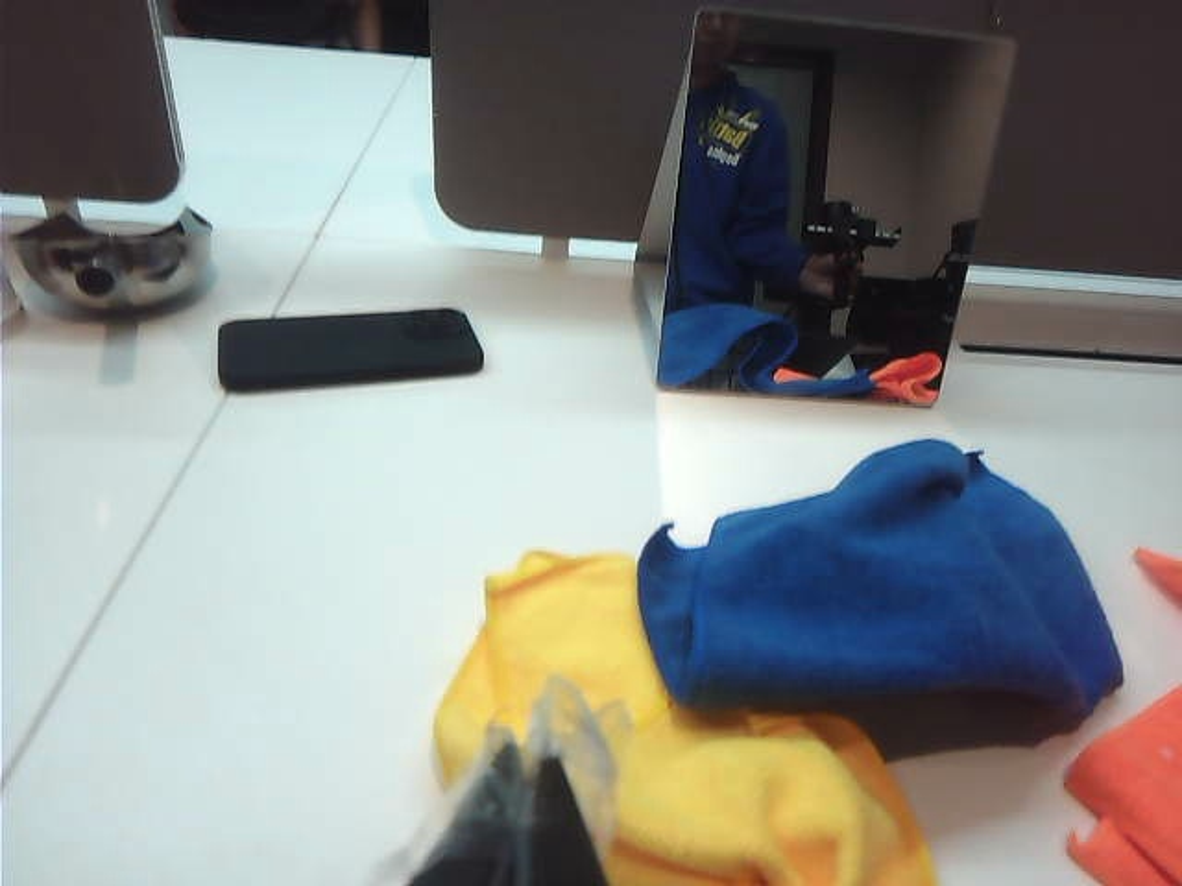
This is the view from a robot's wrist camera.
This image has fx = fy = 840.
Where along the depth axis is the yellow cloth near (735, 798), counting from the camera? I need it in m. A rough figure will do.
0.26 meters
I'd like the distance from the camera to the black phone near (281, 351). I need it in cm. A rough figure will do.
54 centimeters
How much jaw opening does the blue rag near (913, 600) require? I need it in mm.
113 millimeters
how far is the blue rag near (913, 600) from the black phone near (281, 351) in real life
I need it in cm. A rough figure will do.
41 centimeters
